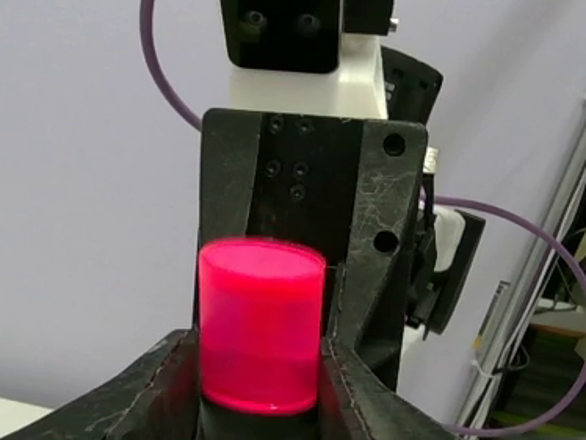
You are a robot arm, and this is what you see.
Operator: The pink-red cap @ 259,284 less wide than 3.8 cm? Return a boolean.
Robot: true
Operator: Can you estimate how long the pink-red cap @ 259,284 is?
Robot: approximately 3.8 cm
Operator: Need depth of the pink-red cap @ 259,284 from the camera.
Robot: approximately 12.1 cm
